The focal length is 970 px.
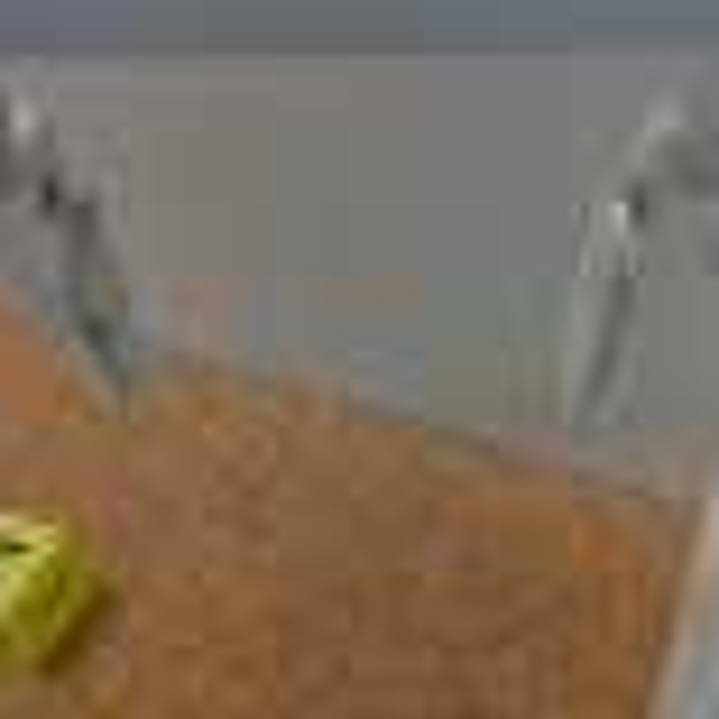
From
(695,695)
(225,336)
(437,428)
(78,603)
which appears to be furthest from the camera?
(225,336)

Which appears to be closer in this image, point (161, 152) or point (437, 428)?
point (437, 428)

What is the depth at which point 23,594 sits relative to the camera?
0.978ft

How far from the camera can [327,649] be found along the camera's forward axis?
1.036 feet

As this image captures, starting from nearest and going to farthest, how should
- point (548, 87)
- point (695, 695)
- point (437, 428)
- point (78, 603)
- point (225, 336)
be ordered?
point (695, 695) → point (78, 603) → point (548, 87) → point (437, 428) → point (225, 336)

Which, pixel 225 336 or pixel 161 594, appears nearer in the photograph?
pixel 161 594

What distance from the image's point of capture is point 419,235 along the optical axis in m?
0.379

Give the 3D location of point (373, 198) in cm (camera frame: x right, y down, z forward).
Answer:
(0.5, -6.4, 38.4)

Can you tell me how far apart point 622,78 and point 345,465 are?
0.573 feet

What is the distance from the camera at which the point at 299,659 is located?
1.029 ft

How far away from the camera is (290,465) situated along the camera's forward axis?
14.72 inches

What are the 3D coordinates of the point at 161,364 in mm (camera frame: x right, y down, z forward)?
(-85, 2, 418)

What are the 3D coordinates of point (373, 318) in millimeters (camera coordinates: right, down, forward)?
(6, -17, 396)

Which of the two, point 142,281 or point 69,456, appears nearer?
point 69,456

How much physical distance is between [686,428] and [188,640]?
19.5 cm

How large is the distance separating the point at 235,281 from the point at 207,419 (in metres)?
0.065

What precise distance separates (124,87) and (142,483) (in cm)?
19.9

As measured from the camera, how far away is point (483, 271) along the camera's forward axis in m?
0.371

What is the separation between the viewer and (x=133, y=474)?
372 millimetres

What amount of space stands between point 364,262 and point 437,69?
8.0 cm

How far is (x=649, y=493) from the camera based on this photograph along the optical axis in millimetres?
363

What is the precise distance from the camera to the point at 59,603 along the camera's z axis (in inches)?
12.49

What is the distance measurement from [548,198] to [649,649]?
162 millimetres
